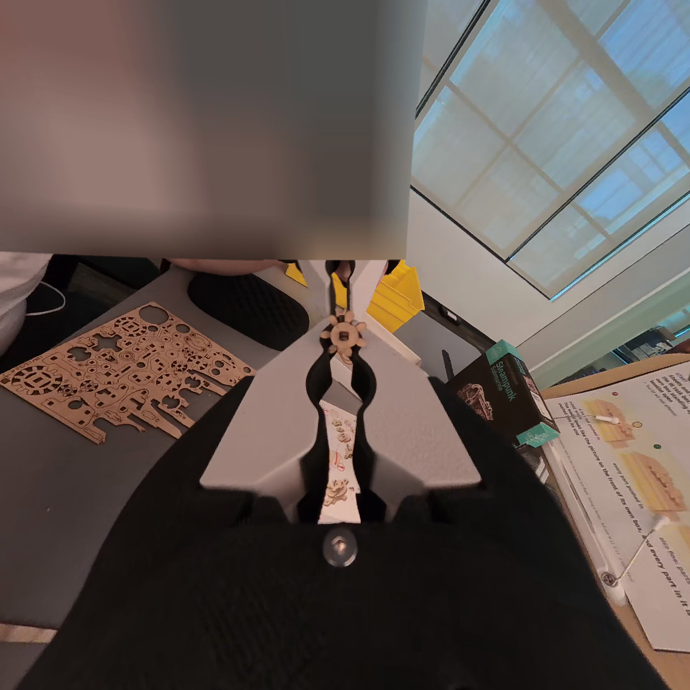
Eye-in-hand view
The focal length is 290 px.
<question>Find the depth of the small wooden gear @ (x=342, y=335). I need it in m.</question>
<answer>0.118 m</answer>
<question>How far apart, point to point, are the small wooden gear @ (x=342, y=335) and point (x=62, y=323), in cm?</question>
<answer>50.1 cm</answer>
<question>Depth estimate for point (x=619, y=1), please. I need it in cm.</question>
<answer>190.2 cm</answer>
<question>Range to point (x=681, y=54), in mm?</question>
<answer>2006 mm</answer>
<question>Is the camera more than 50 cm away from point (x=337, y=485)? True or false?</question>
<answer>False</answer>
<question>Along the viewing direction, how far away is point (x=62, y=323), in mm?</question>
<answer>414 mm</answer>
